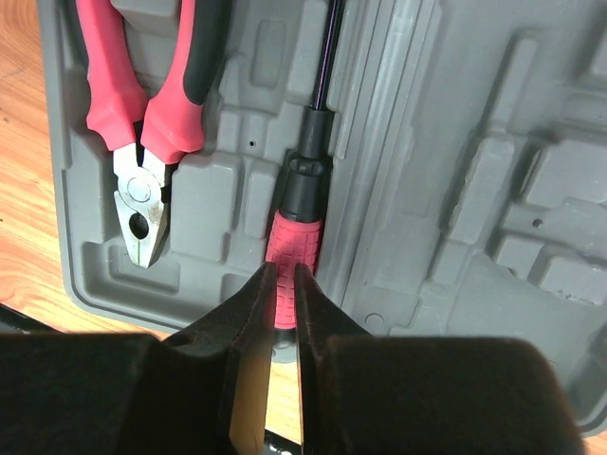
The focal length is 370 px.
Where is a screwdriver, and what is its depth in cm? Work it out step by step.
Position in the image: (296, 232)
Edges: (287, 159), (330, 168)
Span in pixels = √((330 − 287)² + (168 − 159)²) = 44 px
True span ≈ 1.7 cm
Depth = focal length × true span / span in pixels = 370 × 1.7 / 44 = 14.3 cm
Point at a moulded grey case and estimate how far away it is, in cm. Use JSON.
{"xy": [467, 217], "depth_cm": 14.0}
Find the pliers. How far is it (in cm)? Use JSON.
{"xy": [172, 130], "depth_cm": 13.7}
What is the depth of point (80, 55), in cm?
13.6
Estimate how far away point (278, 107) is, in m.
0.14
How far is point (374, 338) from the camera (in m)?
0.03
